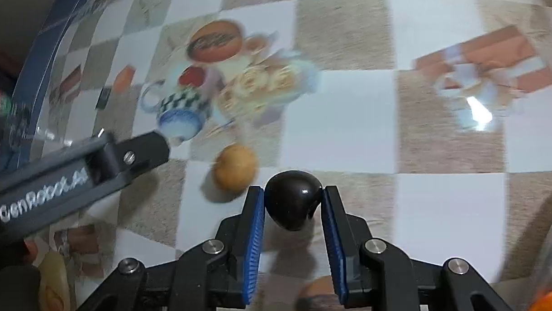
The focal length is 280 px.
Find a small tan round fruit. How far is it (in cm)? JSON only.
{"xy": [236, 164], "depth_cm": 14.8}
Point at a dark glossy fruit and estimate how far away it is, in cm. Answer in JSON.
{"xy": [292, 195], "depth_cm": 11.2}
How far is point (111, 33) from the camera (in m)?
0.265
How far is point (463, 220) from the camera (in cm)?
12.0
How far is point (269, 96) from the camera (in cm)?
17.6
